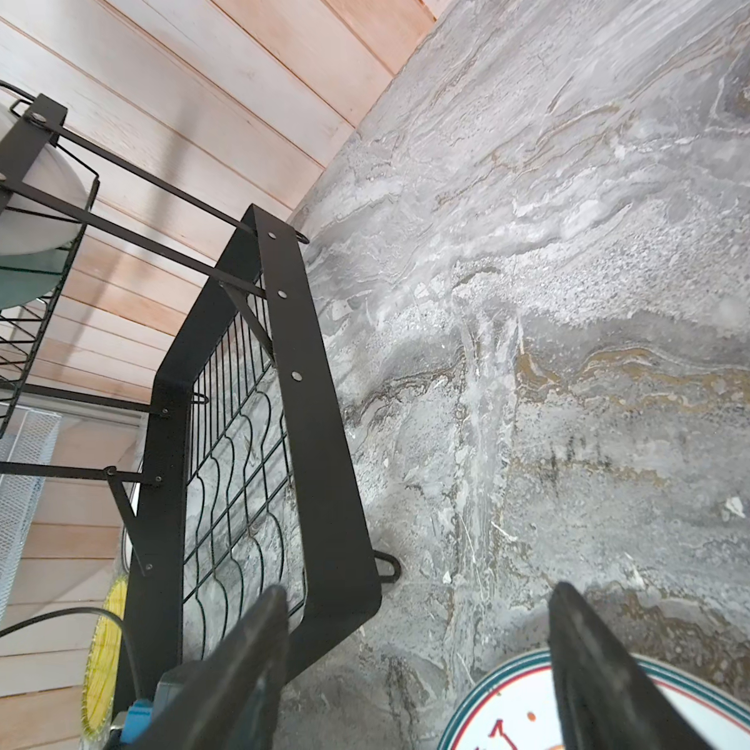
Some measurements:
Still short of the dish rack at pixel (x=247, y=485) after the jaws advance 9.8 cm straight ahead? yes
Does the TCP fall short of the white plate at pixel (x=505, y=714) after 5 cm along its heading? no
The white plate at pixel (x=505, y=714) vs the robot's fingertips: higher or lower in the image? lower
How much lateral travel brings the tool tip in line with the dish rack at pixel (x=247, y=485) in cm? left 15.3 cm
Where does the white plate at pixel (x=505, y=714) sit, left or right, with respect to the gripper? right
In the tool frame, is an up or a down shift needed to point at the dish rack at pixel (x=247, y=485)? down
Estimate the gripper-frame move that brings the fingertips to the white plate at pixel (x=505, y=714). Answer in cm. right 3.8 cm, down 10.7 cm and forward 3.1 cm
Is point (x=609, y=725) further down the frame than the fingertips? yes
